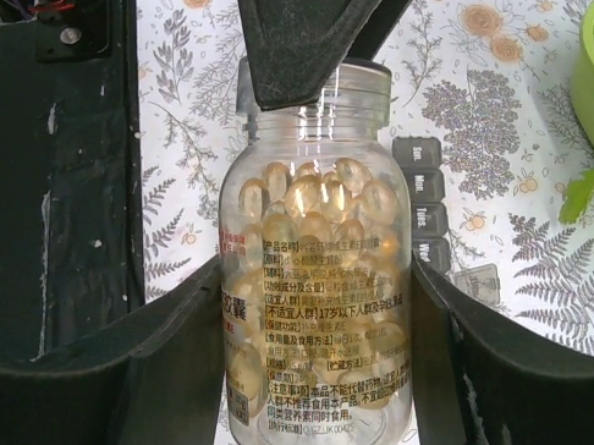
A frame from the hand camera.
[request] Of the spot at pixel (x=546, y=49) and the spot at pixel (x=248, y=402), which lies nearer to the camera?
[reply] spot at pixel (x=248, y=402)
[request] How far away does the spot at pixel (x=120, y=23) sit from the point where this was shot (inches)? Leave out the unit.
[reply] 18.6
[request] Am I right that the spot at pixel (x=325, y=322) is closer to the camera than the spot at pixel (x=469, y=368), or not? True or false?
[reply] False.
[request] How far does the camera sit from the spot at pixel (x=392, y=191) (inches)? Leave out the unit.
[reply] 4.6
[request] Depth estimate for the spot at pixel (x=395, y=389), please. [inches] Leave out the unit.
[reply] 4.5
